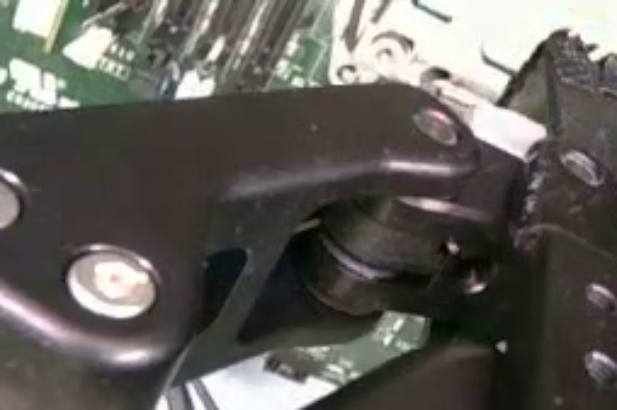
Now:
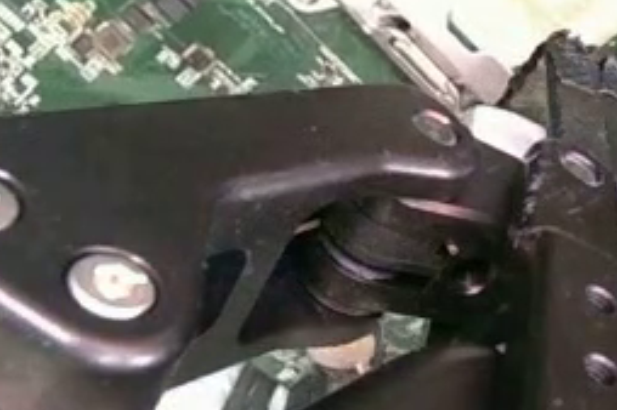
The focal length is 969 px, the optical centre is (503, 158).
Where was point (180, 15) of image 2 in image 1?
hidden
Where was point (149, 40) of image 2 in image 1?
hidden
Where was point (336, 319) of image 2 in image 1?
on the gripper
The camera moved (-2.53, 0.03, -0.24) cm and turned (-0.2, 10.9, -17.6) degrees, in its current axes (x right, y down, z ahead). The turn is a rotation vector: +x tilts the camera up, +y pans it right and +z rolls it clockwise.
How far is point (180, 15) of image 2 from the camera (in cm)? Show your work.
Match in image 1: hidden, so can't triangulate
Depth ≈ 22.3 cm
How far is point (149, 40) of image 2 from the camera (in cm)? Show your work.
Match in image 1: hidden, so can't triangulate
Depth ≈ 22.6 cm
